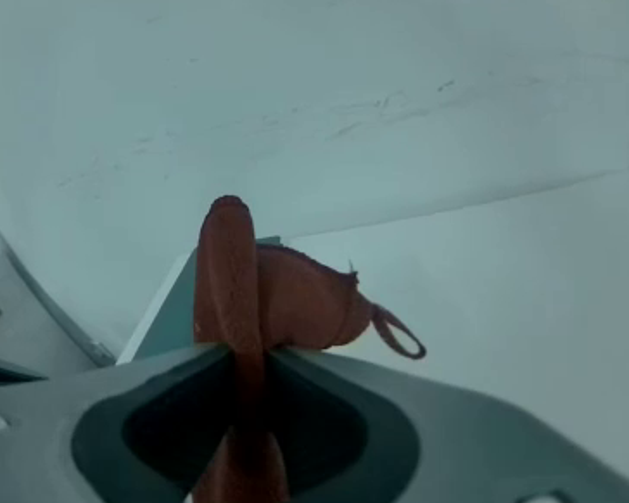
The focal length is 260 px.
(1) Compute the depth of the surface at <242, 168> in camera coordinates. Measure in mm. Leave out the unit.
Solution: 376
(2) Would the surface at <268, 341> be more than 270 mm from the camera in this shot? True or false?
Solution: false
(3) From where this photo was taken, how far away is the surface at <474, 175> in mm? Leave out the unit.
Solution: 394
(4) camera to the surface at <228, 166> distance pls
Measure in mm. Leave out the unit.
Solution: 372
(5) does the surface at <446, 57> exceed 150 mm in distance from the camera
True or false?
Solution: true
(6) How far is the surface at <336, 11> from where the picture was taken in mm? Leave out the unit.
Solution: 259
